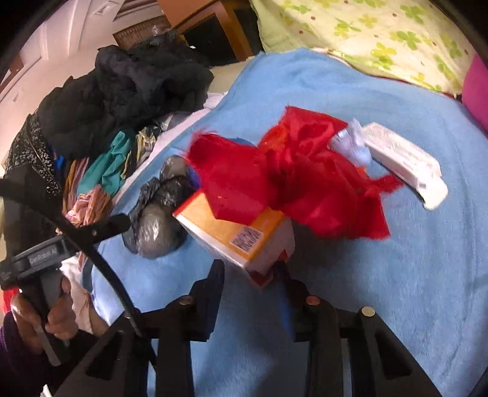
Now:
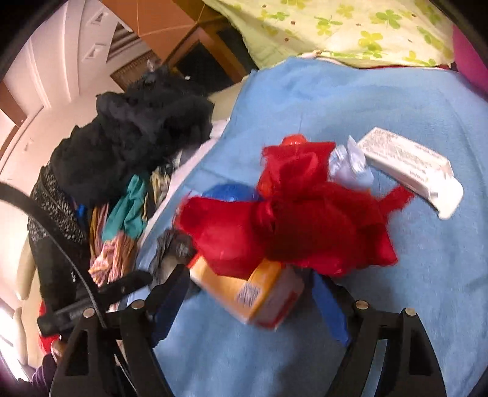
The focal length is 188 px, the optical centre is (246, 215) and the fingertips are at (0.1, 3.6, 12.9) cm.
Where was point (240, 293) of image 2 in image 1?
[237, 236]
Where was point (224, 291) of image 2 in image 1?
[219, 236]
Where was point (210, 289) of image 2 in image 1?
[203, 233]
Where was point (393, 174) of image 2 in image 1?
[386, 162]
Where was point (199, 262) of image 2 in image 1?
[192, 205]
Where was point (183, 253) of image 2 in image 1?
[168, 203]
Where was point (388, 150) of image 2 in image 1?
[384, 141]
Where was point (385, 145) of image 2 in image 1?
[383, 138]
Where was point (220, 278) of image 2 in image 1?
[216, 222]
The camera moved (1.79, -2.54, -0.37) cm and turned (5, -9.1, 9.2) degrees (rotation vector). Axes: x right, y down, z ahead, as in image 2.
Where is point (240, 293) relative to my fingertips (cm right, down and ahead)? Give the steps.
Same point in image 1: (237, 236)
Lens distortion: too large to triangulate
Estimated depth ~ 11.3 cm
Right of the camera ~ -0.4 cm
Down from the camera ~ 5.0 cm
Offset = (right, down, depth) - fingertips = (-0.4, 5.0, 11.3) - (0.1, 3.6, 12.9) = (-0.5, 1.4, -1.6) cm
Between the fingers? yes
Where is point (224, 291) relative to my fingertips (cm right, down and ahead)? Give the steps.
Same point in image 1: (219, 236)
Lens distortion: too large to triangulate
Estimated depth ~ 11.9 cm
Right of the camera ~ -1.5 cm
Down from the camera ~ 5.2 cm
Offset = (right, down, depth) - fingertips = (-1.5, 5.2, 11.9) - (0.1, 3.6, 12.9) = (-1.6, 1.6, -1.0) cm
Between the fingers? maybe
